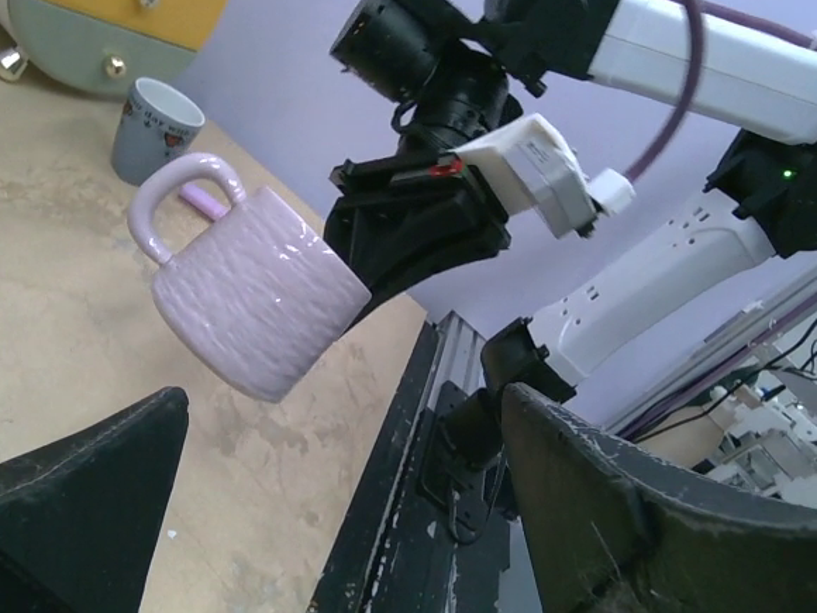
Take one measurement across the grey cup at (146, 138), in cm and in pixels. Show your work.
Real span ≈ 10.3 cm
Edge pixels: (121, 179), (176, 91)
Apparent span = √((176 − 121)² + (179 − 91)²) = 104 px
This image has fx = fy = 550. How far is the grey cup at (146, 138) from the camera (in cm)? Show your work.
Depth = focal length × real span / apparent span = 550 × 10.3 / 104 = 54.5 cm
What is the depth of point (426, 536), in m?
0.46
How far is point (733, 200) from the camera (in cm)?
42.2
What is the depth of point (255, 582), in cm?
33.5
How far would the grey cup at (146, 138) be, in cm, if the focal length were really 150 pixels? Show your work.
Depth = focal length × real span / apparent span = 150 × 10.3 / 104 = 14.9 cm
